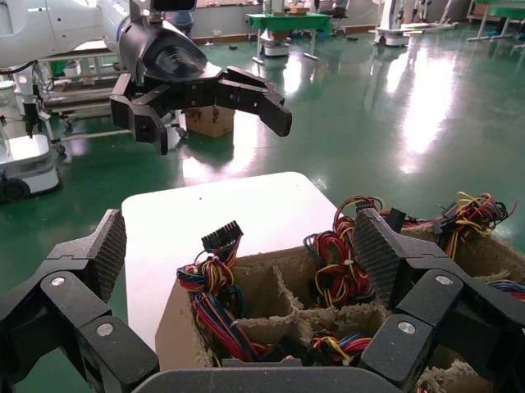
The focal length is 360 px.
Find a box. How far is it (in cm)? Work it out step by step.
Position in the image: (210, 119)
Edge pixels: (185, 121), (233, 121)
Size in pixels = 233 − 185 = 48 px
Physical size ≈ 39.4 cm
Depth = focal length × physical size / size in pixels = 360 × 39.4 / 48 = 295.5 cm
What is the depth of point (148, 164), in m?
2.466
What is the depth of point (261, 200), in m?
1.009
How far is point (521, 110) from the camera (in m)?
3.077
